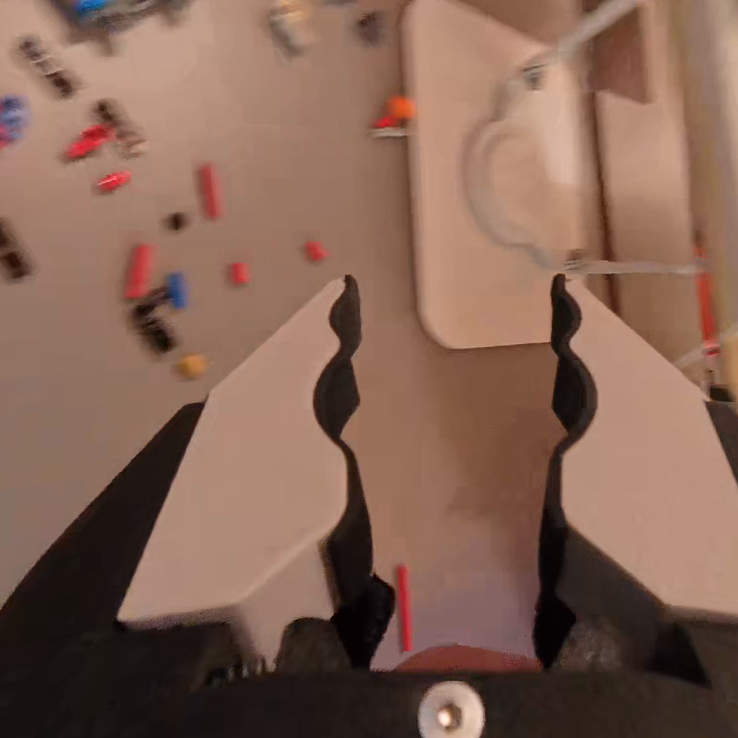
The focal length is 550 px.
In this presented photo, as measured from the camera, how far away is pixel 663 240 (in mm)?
503

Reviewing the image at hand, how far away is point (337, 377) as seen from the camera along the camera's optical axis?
4.06 inches

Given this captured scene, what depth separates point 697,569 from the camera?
0.06 metres

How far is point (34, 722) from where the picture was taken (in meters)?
0.06

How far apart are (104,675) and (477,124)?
369 millimetres

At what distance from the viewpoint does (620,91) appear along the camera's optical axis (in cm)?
46.0

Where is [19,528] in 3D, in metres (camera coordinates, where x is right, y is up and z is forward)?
(-0.125, -0.058, 0.235)

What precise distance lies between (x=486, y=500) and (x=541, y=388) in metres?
0.09

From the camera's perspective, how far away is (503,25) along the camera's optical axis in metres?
0.38

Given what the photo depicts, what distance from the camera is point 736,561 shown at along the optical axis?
0.06 m

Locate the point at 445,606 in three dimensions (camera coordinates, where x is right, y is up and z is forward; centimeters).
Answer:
(5.2, -14.5, 34.7)

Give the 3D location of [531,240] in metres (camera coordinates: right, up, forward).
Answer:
(0.121, 0.094, 0.382)

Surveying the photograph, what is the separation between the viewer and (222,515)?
0.08 m

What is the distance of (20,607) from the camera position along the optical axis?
0.231 ft

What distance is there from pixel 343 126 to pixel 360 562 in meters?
0.28
